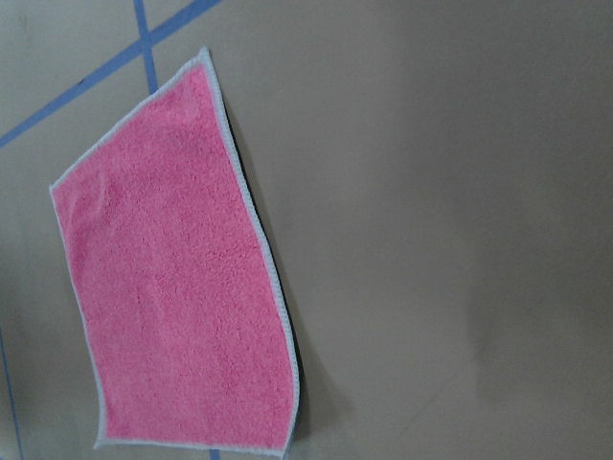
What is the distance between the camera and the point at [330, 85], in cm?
About 21.5 centimetres from the camera.
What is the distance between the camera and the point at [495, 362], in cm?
Roughly 18.3 centimetres.
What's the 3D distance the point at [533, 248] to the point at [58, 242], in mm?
Roughly 396 millimetres in a straight line.
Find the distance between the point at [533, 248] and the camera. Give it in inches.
I'd say 6.7 inches.
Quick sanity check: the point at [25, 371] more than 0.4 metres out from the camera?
yes
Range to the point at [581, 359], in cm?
I'd say 16.4 centimetres.
